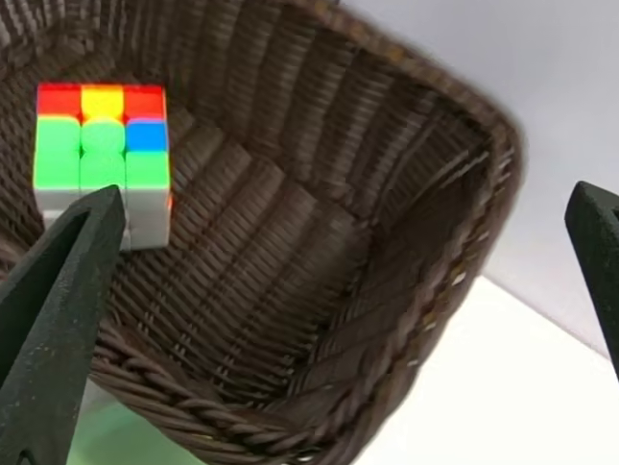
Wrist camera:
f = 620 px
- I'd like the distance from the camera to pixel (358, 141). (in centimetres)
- Roughly 32.2cm.
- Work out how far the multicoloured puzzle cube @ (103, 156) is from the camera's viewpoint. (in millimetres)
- Estimated at 255mm.
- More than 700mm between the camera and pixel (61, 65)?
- nope
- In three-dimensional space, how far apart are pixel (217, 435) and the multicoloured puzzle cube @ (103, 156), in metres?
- 0.131m or so.
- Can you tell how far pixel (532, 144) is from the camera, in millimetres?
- 293mm, roughly.
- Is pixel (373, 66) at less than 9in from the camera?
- nope
